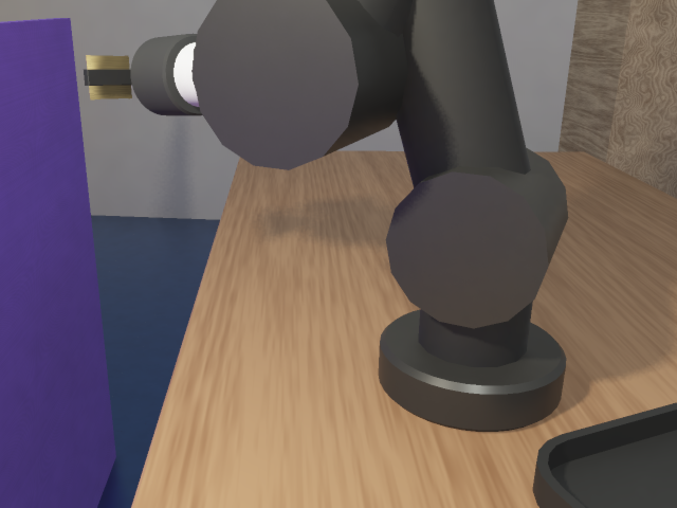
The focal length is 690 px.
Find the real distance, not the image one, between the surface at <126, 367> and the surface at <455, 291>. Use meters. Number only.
1.637
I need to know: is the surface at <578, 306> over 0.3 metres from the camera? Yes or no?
Yes.
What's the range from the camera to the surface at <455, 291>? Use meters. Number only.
0.441
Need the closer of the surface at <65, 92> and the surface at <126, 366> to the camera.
surface at <65, 92>
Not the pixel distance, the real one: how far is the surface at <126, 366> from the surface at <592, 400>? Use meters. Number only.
1.624
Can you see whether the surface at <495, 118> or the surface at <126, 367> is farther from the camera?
surface at <126, 367>
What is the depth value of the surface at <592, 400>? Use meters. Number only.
0.501
